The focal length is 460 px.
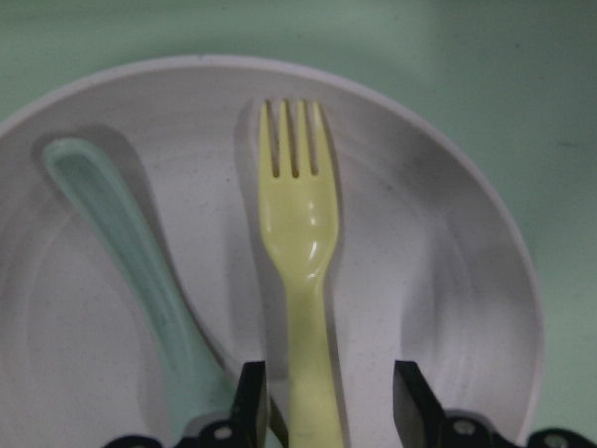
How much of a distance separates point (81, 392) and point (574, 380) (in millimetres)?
188

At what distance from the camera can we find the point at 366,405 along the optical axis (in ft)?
0.571

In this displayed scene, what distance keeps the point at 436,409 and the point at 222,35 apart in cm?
12.5

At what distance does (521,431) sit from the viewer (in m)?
0.160

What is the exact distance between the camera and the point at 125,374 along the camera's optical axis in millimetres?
164

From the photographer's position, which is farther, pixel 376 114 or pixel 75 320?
pixel 75 320

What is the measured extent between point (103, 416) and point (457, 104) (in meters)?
0.167

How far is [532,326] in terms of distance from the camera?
0.506ft

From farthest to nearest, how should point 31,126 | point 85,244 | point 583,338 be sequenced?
1. point 583,338
2. point 85,244
3. point 31,126

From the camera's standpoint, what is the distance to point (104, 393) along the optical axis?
165 mm

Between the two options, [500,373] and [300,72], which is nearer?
[300,72]

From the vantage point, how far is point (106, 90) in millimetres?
127

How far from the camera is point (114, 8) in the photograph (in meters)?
0.138

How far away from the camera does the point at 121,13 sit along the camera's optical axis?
0.453 feet

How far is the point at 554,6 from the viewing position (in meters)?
0.147

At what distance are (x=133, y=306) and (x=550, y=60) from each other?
162 mm

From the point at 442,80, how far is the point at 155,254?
0.110 meters

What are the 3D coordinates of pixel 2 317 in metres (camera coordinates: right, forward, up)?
(-0.099, 0.153, -0.032)

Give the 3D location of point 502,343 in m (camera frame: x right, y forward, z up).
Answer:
(0.071, 0.160, -0.042)

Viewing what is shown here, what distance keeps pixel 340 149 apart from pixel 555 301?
10.1 cm

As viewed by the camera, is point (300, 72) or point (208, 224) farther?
point (208, 224)

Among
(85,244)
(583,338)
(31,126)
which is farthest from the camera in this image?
(583,338)

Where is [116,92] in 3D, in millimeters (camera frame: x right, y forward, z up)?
(-51, 128, 37)
